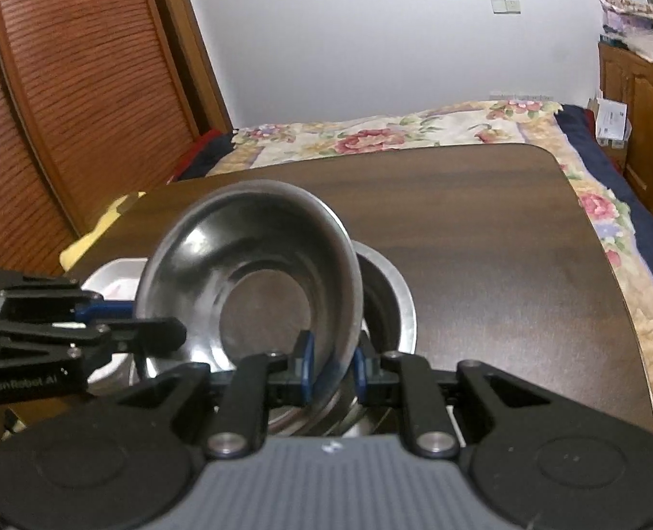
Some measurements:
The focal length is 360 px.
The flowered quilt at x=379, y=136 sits 49.1 inches from the camera.
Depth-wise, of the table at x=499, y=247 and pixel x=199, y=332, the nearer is pixel x=199, y=332.
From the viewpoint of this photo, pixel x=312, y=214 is 6.0 inches away.
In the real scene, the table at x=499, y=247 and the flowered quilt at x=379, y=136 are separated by 42.7 inches, point to point.
